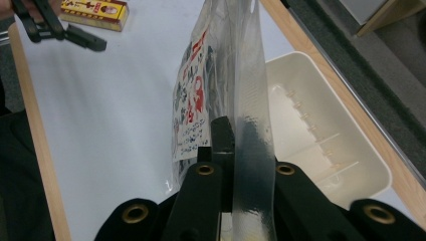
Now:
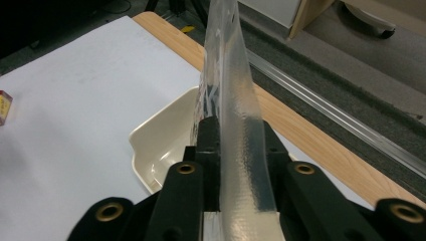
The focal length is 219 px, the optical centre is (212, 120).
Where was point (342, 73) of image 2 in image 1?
[395, 88]
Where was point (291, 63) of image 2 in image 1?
[348, 62]
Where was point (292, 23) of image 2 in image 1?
[367, 21]
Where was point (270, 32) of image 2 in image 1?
[339, 23]
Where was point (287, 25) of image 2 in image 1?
[360, 21]
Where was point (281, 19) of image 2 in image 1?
[357, 13]
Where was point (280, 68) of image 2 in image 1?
[335, 63]
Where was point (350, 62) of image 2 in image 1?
[408, 80]
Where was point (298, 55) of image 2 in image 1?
[358, 56]
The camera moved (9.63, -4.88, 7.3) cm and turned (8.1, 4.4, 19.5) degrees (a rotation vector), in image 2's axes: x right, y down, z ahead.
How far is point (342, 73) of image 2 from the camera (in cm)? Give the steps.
Match in image 1: (395, 88)
Lens distortion: small
With the camera's turn undone = (395, 88) rotated by (-8.1, -4.4, -19.5) degrees = (350, 68)
Shift in x = 350 - 342 = 8 px, too small to triangulate
Depth: about 126.7 cm
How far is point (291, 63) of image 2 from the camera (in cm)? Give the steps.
Match in image 1: (348, 62)
Lens distortion: small
With the camera's turn undone = (348, 62) rotated by (-8.1, -4.4, -19.5) degrees = (302, 59)
Shift in x = 302 - 291 = 11 px
Pixels from centre = 302 - 212 = 90 px
Depth = (focal length * move right - pixels from centre * move ahead) / shift = (219 * 9.63 - 90 * 7.3) / 11 = (2108.97 - 657) / 11 = 1451.97 / 11 = 132.0 cm
